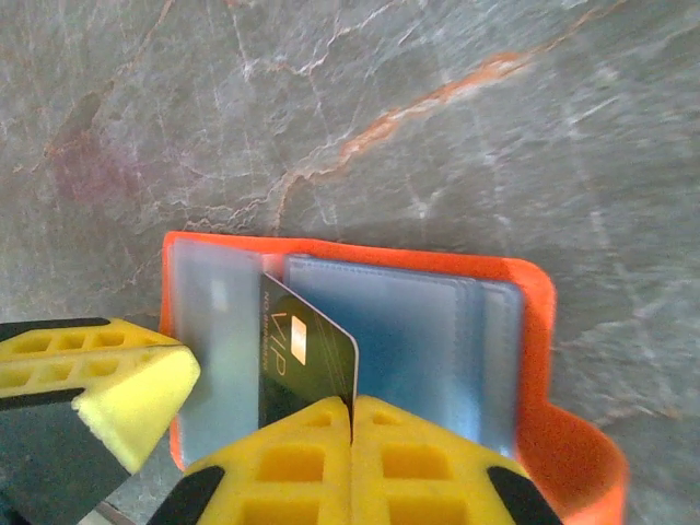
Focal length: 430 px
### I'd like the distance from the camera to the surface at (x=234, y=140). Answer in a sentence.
The camera is 15cm from the surface at (x=234, y=140).

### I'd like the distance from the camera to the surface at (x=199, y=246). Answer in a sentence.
The camera is 15cm from the surface at (x=199, y=246).

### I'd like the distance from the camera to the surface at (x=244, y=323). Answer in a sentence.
The camera is 14cm from the surface at (x=244, y=323).

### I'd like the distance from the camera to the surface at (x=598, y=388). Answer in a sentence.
The camera is 9cm from the surface at (x=598, y=388).

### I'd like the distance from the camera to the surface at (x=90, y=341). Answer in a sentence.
The camera is 15cm from the surface at (x=90, y=341).

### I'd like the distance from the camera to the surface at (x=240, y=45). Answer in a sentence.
The camera is 14cm from the surface at (x=240, y=45).

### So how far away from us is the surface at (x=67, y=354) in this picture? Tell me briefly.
Roughly 14cm from the viewpoint.

